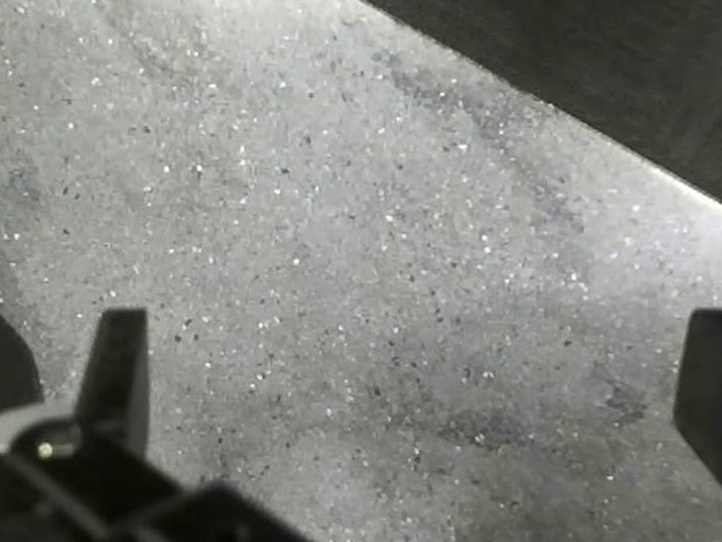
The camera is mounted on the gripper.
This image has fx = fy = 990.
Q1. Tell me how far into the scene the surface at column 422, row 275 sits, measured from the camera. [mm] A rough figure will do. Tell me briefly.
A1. 547 mm, roughly.

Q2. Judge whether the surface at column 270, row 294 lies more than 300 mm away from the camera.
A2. yep

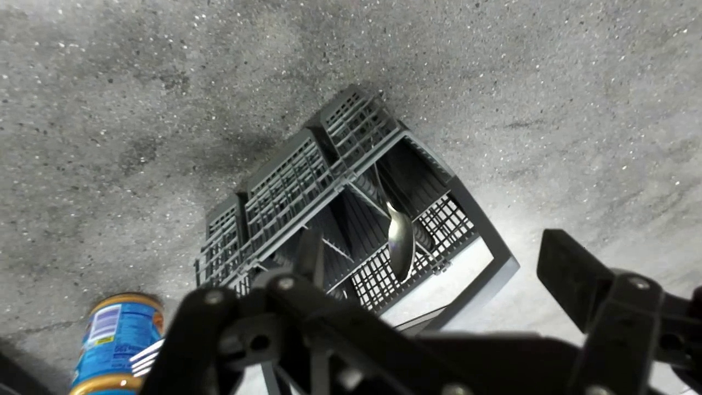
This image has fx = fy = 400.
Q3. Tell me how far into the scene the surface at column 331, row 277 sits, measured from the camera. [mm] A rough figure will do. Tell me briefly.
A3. 351 mm, roughly.

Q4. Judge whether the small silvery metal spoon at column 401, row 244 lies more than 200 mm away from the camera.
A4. yep

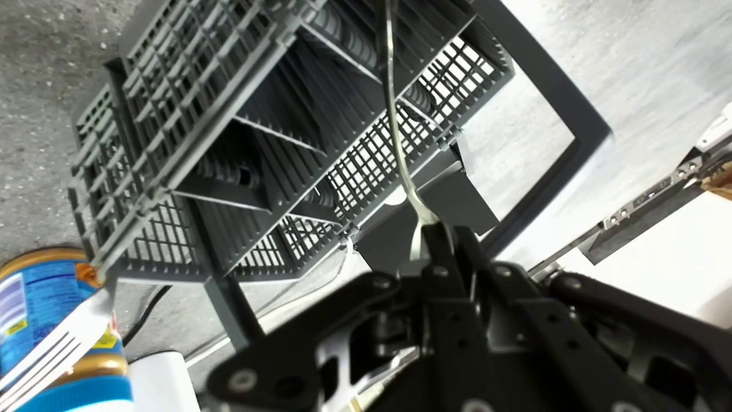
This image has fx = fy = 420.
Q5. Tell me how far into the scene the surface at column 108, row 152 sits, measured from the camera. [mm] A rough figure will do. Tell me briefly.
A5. 213 mm, roughly.

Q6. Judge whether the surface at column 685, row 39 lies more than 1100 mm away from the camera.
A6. nope

